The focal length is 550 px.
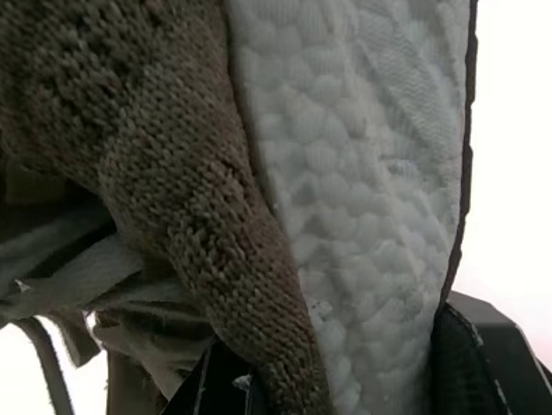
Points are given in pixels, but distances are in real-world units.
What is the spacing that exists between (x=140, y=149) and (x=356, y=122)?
0.030 m

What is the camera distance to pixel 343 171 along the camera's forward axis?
7.5 centimetres

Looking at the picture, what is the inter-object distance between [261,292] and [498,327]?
1.45 inches

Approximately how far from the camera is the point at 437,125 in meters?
0.085

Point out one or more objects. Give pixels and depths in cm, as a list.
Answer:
- large tan knit shoe [272, 128]: 7.1 cm

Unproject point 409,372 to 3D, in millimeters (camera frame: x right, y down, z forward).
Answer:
(20, 25, 81)

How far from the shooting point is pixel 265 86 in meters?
0.070

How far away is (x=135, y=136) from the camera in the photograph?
0.208ft

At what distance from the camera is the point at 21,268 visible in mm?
79

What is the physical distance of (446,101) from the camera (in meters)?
0.086

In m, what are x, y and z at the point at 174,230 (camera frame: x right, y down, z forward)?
(-0.012, 0.003, 0.066)

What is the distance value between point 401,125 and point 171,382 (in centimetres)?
5.5

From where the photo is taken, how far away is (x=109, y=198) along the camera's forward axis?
6.7 centimetres

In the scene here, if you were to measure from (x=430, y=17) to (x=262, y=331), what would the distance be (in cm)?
5.2

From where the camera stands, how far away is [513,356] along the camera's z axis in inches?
2.85
